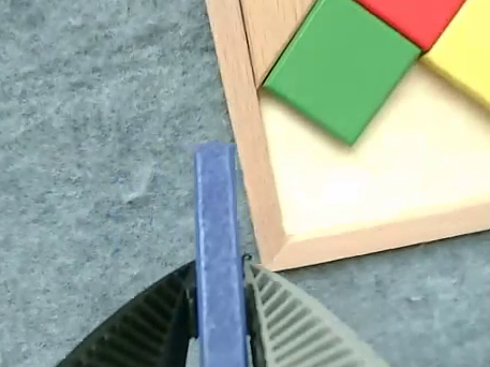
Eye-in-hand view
If the robot grabbed at the view's centre and missed the green square, on which side of the green square did that attempt land, right or left?
A. left
B. right
=> A
Is the green square lost if only the left half of the frame is kept?
A. yes
B. no
=> A
